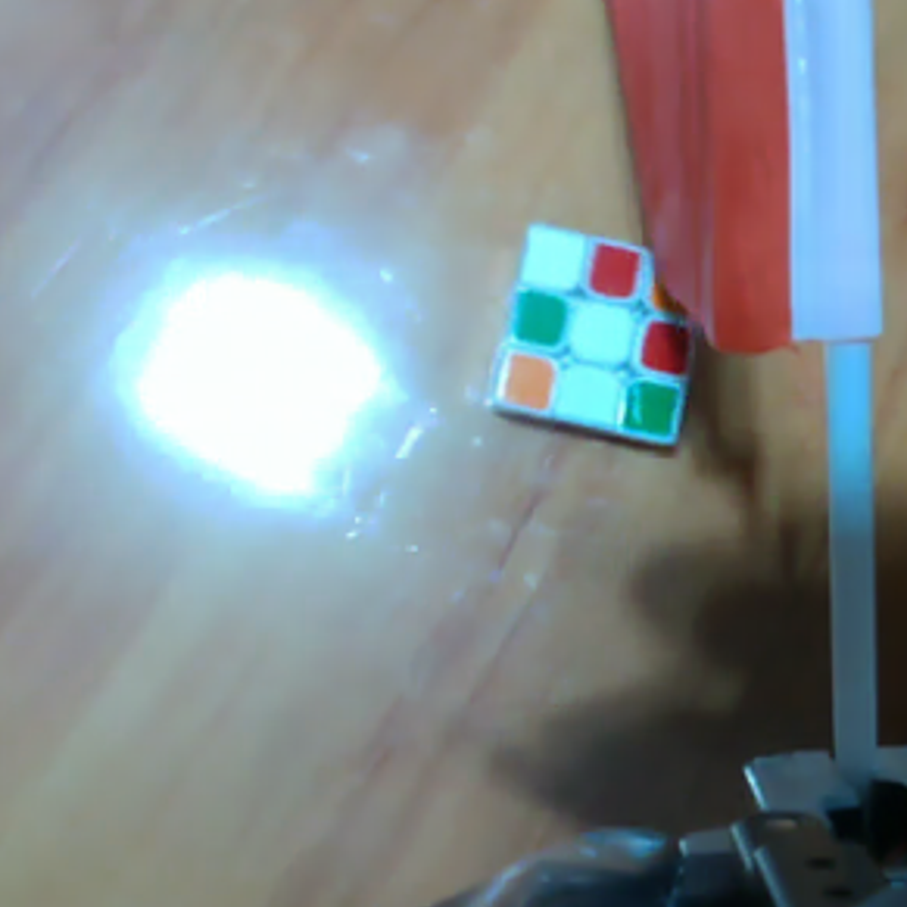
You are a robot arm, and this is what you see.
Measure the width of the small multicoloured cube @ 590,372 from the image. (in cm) 5.4 cm.
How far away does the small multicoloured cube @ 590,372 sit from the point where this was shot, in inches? 16.2 in.
